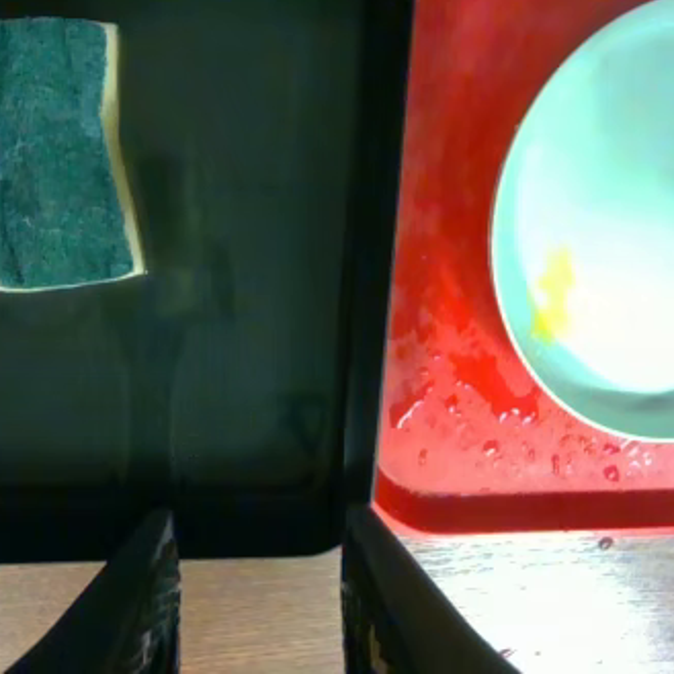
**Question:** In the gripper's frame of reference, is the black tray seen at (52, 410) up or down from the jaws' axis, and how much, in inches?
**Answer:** down: 3.3 in

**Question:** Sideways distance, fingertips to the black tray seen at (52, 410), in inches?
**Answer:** left: 3.4 in

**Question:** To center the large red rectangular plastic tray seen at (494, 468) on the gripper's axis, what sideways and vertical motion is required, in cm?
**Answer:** right: 10.5 cm and down: 12.7 cm

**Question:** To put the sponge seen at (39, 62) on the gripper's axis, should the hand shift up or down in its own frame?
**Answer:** up

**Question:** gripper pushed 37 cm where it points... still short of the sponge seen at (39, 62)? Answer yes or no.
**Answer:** no

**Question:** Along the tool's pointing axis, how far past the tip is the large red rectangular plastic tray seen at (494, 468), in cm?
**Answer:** ~16.9 cm

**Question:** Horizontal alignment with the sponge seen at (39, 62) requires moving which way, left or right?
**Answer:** left

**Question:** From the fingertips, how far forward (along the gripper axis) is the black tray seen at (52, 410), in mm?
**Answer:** ~151 mm

